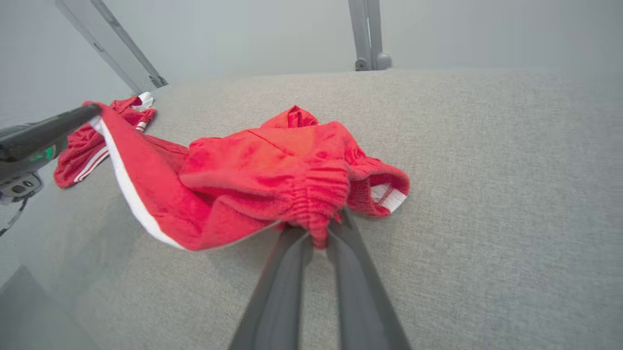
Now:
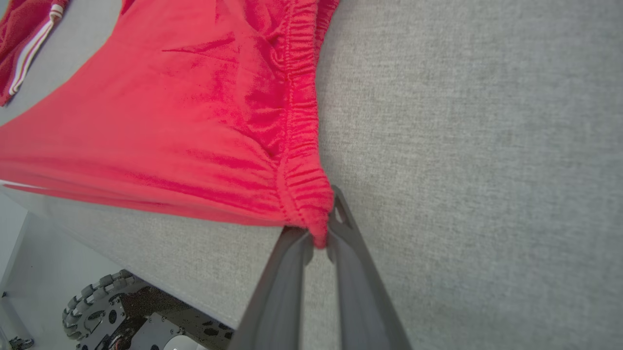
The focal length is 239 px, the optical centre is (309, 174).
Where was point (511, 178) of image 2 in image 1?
out of view
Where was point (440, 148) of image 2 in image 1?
out of view
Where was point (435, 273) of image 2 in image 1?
out of view
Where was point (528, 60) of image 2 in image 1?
[525, 322]
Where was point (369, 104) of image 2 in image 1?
[411, 326]
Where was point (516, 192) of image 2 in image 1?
out of view
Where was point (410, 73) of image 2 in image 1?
[442, 309]
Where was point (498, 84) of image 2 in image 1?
[505, 337]
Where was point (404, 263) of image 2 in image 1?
out of view
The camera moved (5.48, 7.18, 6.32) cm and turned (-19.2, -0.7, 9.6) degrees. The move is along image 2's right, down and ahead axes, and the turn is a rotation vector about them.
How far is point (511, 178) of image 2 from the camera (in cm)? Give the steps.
Same point in image 1: out of view, so can't triangulate
Estimated depth: about 9.8 cm
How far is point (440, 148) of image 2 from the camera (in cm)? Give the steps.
Same point in image 1: out of view, so can't triangulate
Estimated depth: about 11.0 cm
